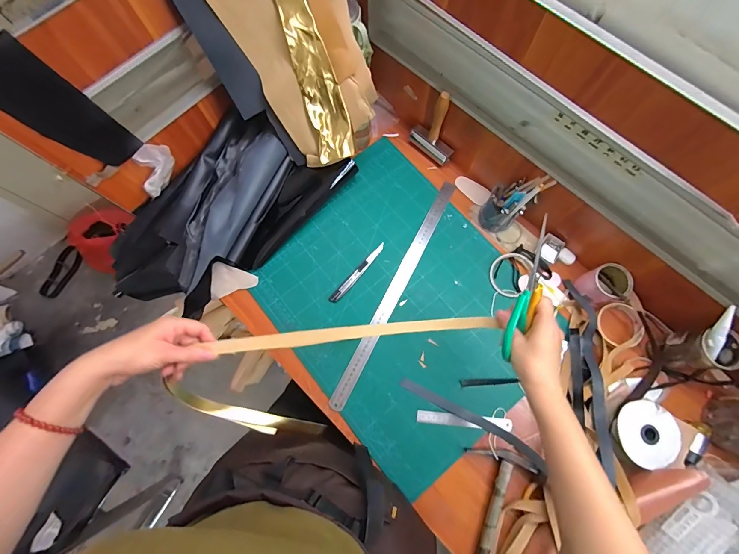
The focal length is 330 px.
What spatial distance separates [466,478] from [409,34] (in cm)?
83.9

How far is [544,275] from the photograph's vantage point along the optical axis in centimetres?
66.9

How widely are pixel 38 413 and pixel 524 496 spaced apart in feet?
2.227

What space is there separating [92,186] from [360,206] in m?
0.488

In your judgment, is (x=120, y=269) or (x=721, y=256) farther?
(x=120, y=269)

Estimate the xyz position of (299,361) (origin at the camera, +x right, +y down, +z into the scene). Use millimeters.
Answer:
(-133, 162, 633)

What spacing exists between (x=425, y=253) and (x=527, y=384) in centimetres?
34.6

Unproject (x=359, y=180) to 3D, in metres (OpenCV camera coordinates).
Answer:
(-0.021, -0.212, 0.732)

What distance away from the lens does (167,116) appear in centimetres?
60.2

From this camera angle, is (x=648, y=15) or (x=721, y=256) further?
(x=721, y=256)

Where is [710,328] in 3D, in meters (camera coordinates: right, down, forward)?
(0.536, 0.081, 0.523)

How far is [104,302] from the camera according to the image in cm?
138.5

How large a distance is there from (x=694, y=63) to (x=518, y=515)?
0.674 meters

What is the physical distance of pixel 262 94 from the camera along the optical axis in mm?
609

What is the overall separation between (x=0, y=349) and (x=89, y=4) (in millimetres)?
1299

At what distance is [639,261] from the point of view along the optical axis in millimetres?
597

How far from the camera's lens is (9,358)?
114.2 centimetres

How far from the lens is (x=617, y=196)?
0.552m

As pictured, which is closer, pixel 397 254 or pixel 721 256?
pixel 721 256

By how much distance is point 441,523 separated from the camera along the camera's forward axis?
0.577m

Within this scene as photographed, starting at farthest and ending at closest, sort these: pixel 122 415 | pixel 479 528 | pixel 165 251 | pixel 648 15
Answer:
pixel 122 415 > pixel 165 251 > pixel 479 528 > pixel 648 15

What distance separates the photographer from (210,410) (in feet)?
1.528

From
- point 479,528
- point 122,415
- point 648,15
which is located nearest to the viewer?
point 648,15
